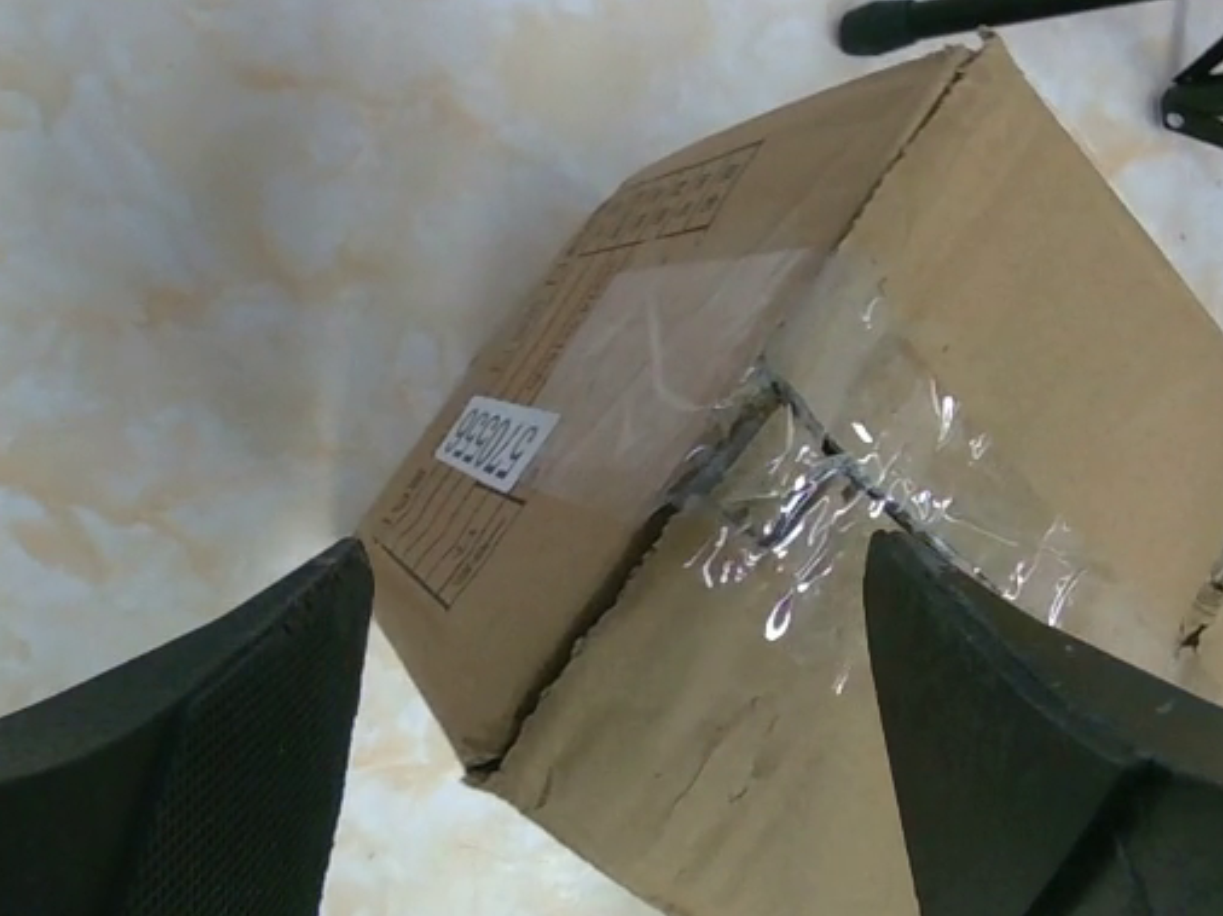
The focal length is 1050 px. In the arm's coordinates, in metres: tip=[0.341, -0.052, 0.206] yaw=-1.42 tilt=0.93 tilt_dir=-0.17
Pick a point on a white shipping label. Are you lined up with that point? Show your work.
White shipping label: at (496, 436)
Where the gripper would land if lowered straight down: (566, 540)
Error right in the picture ≈ 0.007 m (as if seen from straight overhead; perspective puts the point's pixel left of the landing spot)
Error up in the picture ≈ 0.016 m
Picture right, in the arm's axes = (cos(yaw), sin(yaw)) = (cos(-1.42), sin(-1.42)) = (0.150, -0.989)
Picture up, in the arm's axes = (-sin(yaw), cos(yaw)) = (0.989, 0.150)
Move = error right × picture right + error up × picture up = 0.007 × (0.150, -0.989) + 0.016 × (0.989, 0.150) = (0.017, -0.005) m
New position = tip + move = (0.341, -0.052) + (0.017, -0.005) = (0.358, -0.057) m
Distance to move = √(0.017² + (-0.005)²) = 0.018 m
Lined up (within 0.02 m)? 0.018 < 0.02, so yes
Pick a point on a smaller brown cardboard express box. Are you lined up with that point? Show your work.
Smaller brown cardboard express box: at (888, 247)
Where the gripper would land if lowered straight down: (566, 540)
Error right in the picture ≈ 0.047 m
Error up in the picture ≈ 0.048 m
Picture right, in the arm's axes = (cos(yaw), sin(yaw)) = (cos(-1.42), sin(-1.42)) = (0.150, -0.989)
Picture up, in the arm's axes = (-sin(yaw), cos(yaw)) = (0.989, 0.150)
Move = error right × picture right + error up × picture up = 0.047 × (0.150, -0.989) + 0.048 × (0.989, 0.150) = (0.055, -0.039) m
New position = tip + move = (0.341, -0.052) + (0.055, -0.039) = (0.396, -0.091) m
Distance to move = √(0.055² + (-0.039)²) = 0.067 m
Lined up (within 0.02 m)? 0.067 ≥ 0.02, so no
